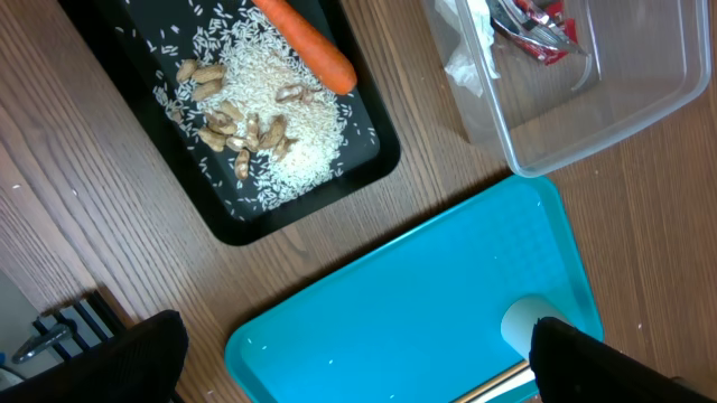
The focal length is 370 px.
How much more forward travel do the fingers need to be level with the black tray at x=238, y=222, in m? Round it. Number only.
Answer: 0.24
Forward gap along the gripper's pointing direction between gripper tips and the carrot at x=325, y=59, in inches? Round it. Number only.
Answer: 10
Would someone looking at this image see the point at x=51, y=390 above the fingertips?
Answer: no
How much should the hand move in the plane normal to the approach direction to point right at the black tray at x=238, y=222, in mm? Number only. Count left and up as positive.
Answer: +120, -103
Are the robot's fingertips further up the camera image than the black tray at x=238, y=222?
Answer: no
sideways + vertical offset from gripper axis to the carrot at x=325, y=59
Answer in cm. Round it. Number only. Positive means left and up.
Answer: +3, +5
